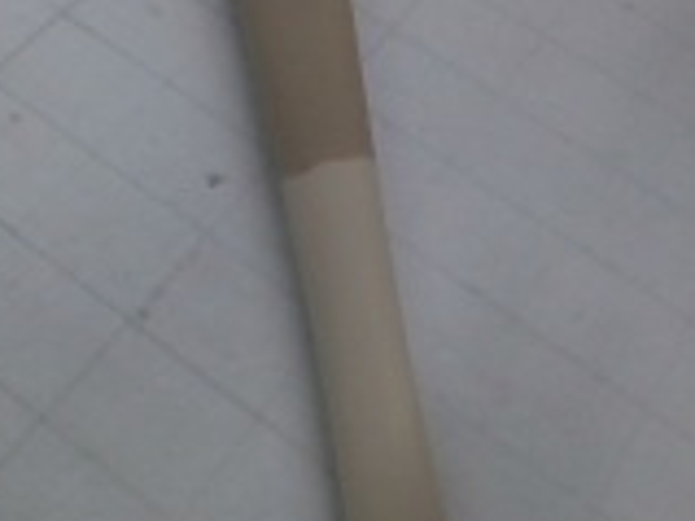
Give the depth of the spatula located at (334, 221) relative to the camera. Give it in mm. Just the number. 157
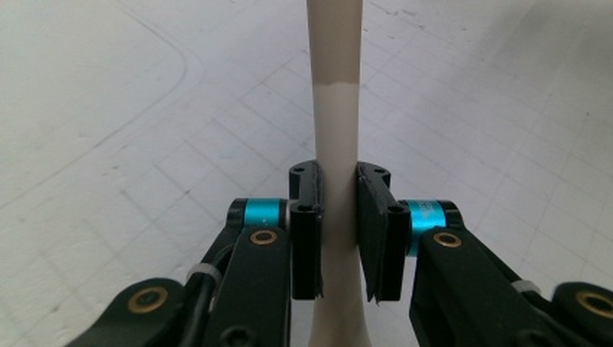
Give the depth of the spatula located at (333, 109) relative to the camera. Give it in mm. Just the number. 85
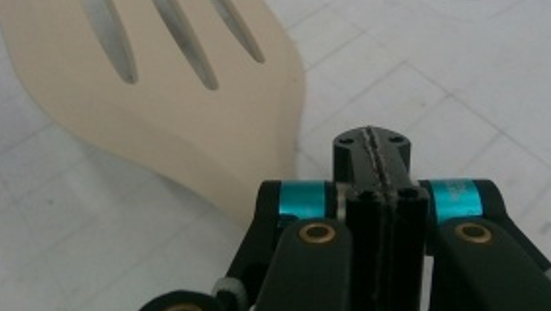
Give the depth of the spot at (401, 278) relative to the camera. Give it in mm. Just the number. 73
